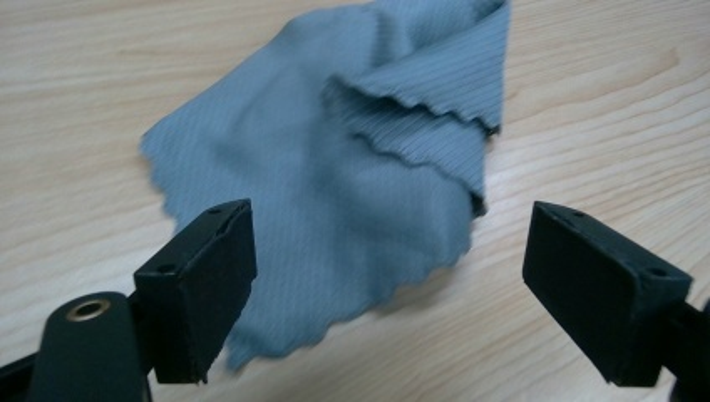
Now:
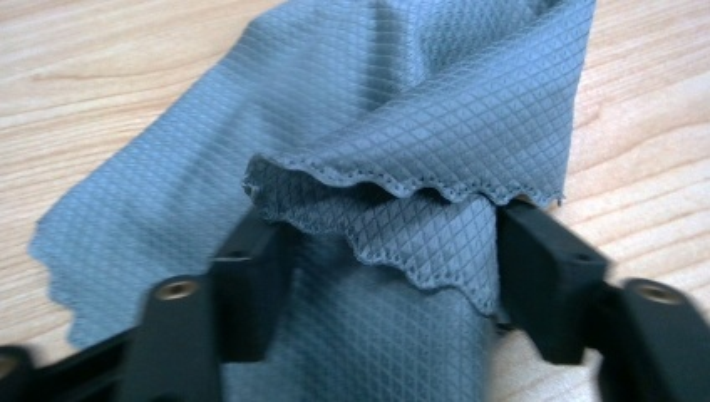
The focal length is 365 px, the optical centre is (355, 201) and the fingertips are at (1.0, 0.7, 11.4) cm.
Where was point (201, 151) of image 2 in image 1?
[254, 97]
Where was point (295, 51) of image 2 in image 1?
[321, 38]
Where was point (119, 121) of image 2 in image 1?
[188, 82]
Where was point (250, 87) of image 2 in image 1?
[288, 59]
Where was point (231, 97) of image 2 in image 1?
[275, 65]
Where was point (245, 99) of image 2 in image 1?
[285, 66]
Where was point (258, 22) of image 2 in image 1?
[293, 23]
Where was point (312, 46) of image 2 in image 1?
[333, 36]
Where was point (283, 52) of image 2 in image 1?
[313, 39]
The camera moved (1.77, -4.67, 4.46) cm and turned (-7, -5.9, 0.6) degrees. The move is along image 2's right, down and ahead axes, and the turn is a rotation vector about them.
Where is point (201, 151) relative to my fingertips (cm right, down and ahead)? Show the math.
In image 1: (254, 97)
Lens distortion: small
Corrected for the turn = (254, 97) rotated by (7, 5.9, -0.6) degrees = (289, 51)
Shift in y = 51 − 151 = -100 px
Pixels from centre = 51 − 201 = -150 px
Depth = (focal length × move down − pixels from centre × move ahead) / shift = (365 × (-4.67) − (-150) × 4.46) / (-100) = (-1704.55 − (-669)) / (-100) = -1035.55 / (-100) = 10.4 cm
Right of the camera = (x − centre x) × depth / focal length = (201 − 355) × 10.4 / 365 = -4.4 cm
Down from the camera = (y − centre y) × depth / focal length = (151 − 201) × 10.4 / 365 = -1.4 cm
Offset = (right, down, depth) − fingertips = (-4.4, -1.4, 10.4) − (1.0, 0.7, 11.4) = (-5.4, -2.1, -1.0) cm
If I closed now, would that point be between the fingertips? no
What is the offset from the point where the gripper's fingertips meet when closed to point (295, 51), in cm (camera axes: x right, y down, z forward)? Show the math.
In image 1: (321, 38)
Lens distortion: small
Corrected for the turn = (321, 38) rotated by (7, 5.9, -0.6) degrees = (356, -18)
Shift in y = -18 − 51 = -69 px
Pixels from centre = -18 − 201 = -219 px
Depth = (focal length × move down − pixels from centre × move ahead) / shift = (365 × (-4.67) − (-219) × 4.46) / (-69) = (-1704.55 − (-976.74)) / (-69) = -727.81 / (-69) = 10.5 cm
Right of the camera = (x − centre x) × depth / focal length = (295 − 355) × 10.5 / 365 = -1.7 cm
Down from the camera = (y − centre y) × depth / focal length = (51 − 201) × 10.5 / 365 = -4.3 cm
Offset = (right, down, depth) − fingertips = (-1.7, -4.3, 10.5) − (1.0, 0.7, 11.4) = (-2.7, -5.0, -0.9) cm
If I closed now, would that point be between the fingertips? no
